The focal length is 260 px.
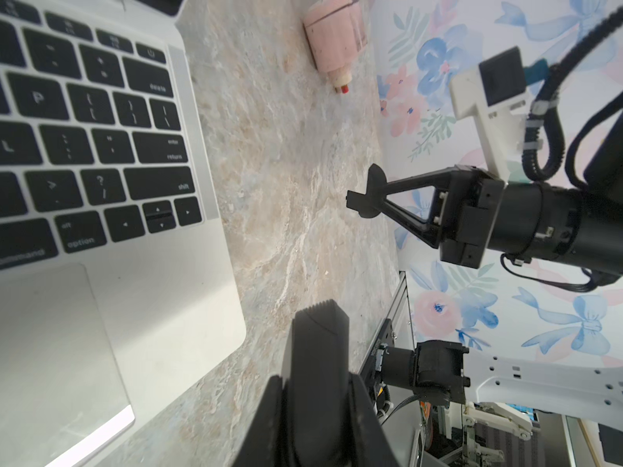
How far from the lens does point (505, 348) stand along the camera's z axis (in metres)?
0.658

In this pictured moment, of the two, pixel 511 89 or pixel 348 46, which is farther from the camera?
pixel 348 46

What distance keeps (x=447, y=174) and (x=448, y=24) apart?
0.538 metres

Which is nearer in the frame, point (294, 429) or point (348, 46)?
point (294, 429)

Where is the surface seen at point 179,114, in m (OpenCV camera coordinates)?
(-0.087, -0.073, 0.175)

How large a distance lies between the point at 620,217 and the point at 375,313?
37.6 cm

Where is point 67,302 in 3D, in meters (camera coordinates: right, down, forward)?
(-0.112, 0.030, 0.121)

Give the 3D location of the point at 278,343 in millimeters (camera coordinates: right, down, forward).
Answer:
(-32, 101, 255)

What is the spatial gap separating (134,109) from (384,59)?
64.8cm

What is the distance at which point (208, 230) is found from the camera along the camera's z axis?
7.37 inches

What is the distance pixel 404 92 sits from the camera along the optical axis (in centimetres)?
63.1

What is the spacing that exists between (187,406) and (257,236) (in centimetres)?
12.8

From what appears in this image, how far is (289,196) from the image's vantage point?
28.7 cm

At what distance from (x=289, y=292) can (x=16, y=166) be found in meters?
0.211

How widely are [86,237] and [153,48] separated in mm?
114

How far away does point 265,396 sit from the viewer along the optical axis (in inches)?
3.18

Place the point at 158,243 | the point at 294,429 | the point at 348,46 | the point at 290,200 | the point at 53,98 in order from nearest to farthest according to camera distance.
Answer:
1. the point at 294,429
2. the point at 53,98
3. the point at 158,243
4. the point at 290,200
5. the point at 348,46

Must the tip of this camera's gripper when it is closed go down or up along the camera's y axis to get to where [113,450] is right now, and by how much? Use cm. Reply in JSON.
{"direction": "down", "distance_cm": 5.3}

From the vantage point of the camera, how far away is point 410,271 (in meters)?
0.726

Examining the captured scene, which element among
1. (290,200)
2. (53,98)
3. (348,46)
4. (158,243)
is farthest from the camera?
(348,46)

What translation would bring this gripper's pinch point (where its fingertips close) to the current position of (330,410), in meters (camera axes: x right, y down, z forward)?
(0.004, -0.006, -0.023)

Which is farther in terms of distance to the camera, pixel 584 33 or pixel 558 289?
pixel 558 289

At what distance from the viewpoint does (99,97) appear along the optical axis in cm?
13.7

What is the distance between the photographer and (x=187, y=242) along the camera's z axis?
0.174 metres

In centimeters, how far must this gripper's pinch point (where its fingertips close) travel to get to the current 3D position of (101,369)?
11.2

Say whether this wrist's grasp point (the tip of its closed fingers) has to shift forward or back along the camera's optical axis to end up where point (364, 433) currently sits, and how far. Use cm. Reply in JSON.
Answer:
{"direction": "back", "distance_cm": 2.9}

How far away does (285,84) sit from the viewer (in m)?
0.294
